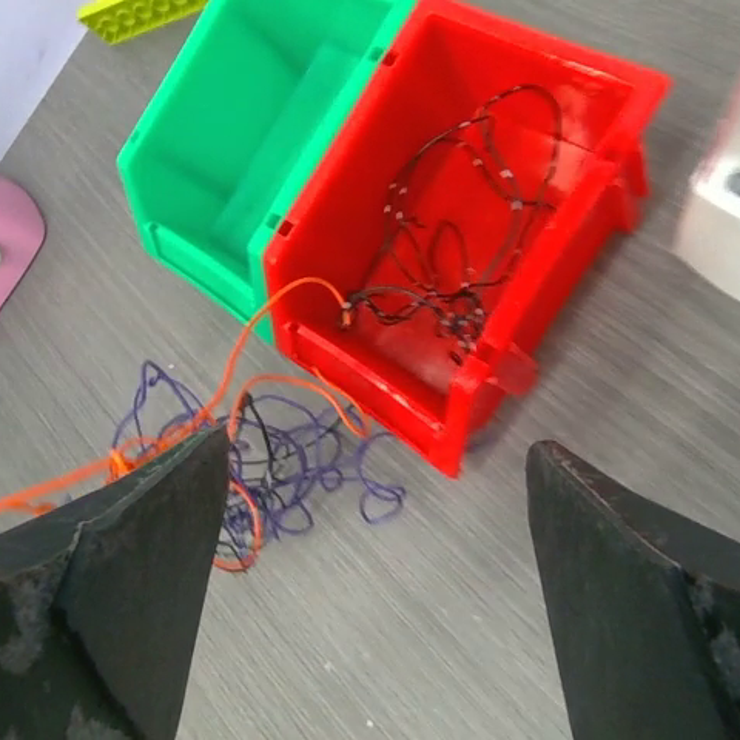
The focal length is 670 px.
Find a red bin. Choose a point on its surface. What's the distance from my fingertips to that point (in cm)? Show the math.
Where the fingertips would meet: at (373, 448), depth: about 14.9 cm
Red bin: at (449, 37), depth: about 29.6 cm
Forward = object depth - fingertip depth = 29.6 - 14.9 = 14.7 cm
Right of the fingertips: about 3.1 cm
Down from the fingertips: about -16.6 cm
Distance = sqrt(forward^2 + right^2 + down^2) = sqrt(14.7^2 + 3.1^2 + (-16.6)^2) = 22.4 cm
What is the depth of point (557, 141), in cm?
32.9
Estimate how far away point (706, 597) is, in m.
0.07
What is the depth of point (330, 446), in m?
0.37
